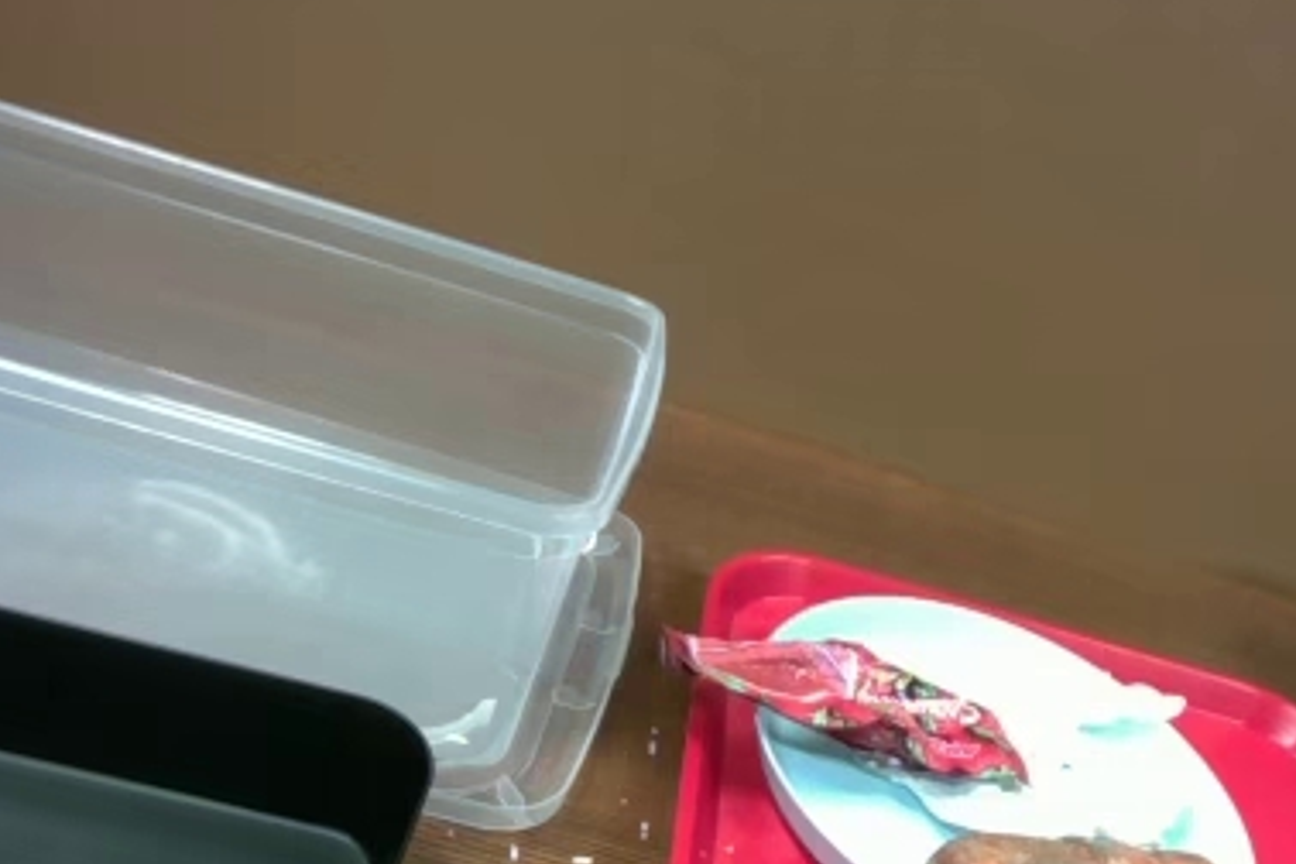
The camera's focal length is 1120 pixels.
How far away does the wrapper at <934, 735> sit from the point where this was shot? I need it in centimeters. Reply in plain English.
The wrapper at <934, 735> sits about 37.1 centimetres away.
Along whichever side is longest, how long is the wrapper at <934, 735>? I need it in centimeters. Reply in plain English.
10.5 centimetres or so.
